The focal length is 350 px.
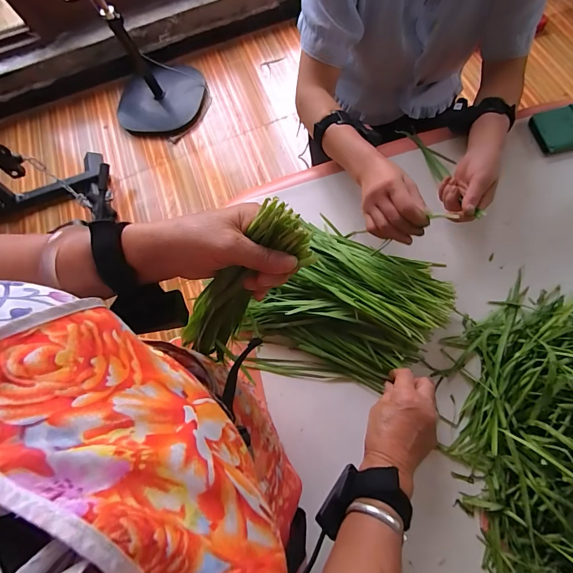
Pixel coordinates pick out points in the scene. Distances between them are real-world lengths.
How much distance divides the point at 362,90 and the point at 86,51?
1516 millimetres

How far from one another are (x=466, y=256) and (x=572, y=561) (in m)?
0.379

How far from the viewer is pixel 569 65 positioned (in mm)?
1535

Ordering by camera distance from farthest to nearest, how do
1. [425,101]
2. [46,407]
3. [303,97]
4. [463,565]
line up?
[425,101] → [303,97] → [463,565] → [46,407]

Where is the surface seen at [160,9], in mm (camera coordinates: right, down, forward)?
(-566, -1257, 1548)

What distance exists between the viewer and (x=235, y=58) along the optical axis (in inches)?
62.92

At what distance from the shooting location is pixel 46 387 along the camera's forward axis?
0.187 metres

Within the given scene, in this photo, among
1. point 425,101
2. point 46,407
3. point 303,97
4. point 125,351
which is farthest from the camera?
point 425,101

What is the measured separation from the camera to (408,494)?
1.208 ft

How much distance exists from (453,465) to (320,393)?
0.635 ft

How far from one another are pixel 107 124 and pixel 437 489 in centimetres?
186.9

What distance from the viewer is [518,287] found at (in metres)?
0.499

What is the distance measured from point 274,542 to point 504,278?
481mm

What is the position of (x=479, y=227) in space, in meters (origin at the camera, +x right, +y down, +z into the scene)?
(0.311, -0.097, 0.529)

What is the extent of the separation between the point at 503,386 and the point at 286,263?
1.165 ft

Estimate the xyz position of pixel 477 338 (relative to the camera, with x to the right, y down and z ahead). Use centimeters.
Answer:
(27.5, 7.3, 48.4)

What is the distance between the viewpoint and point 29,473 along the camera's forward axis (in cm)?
15.4

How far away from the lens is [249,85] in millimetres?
1619

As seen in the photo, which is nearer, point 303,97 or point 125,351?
point 125,351

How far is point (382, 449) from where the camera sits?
38.2 centimetres

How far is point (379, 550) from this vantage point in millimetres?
314

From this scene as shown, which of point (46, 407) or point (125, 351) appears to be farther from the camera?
point (125, 351)
